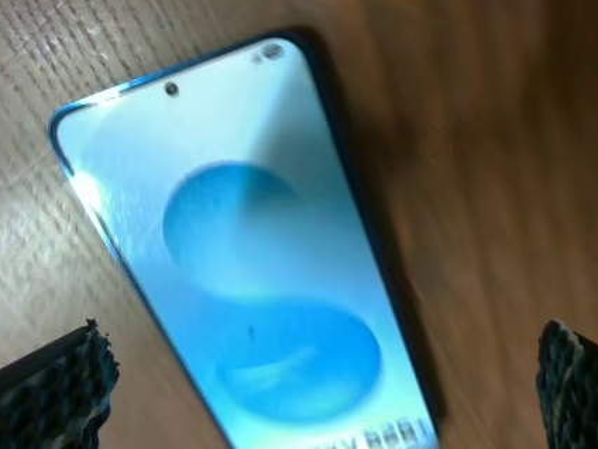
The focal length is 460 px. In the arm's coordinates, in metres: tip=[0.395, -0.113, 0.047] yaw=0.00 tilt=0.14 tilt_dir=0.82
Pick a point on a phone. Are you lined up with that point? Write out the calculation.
Phone: pixel (202, 151)
Where the gripper would land: (311, 251)
Error right in the image ≈ -0.030 m
Error up in the image ≈ 0.032 m
Image right, in the arm's axes = (cos(yaw), sin(yaw)) = (cos(0.00), sin(0.00)) = (1.000, 0.000)
Image up, in the arm's axes = (-sin(yaw), cos(yaw)) = (0.000, 1.000)
Move = error right × image right + error up × image up = -0.030 × (1.000, 0.000) + 0.032 × (0.000, 1.000) = (-0.030, 0.032) m
Goal = tip + move = (0.395, -0.113) + (-0.030, 0.032) = (0.365, -0.081) m
Length of the move = √((-0.030)² + 0.032²) = 0.044 m
Lined up (within 0.02 m)? 0.044 ≥ 0.02, so no
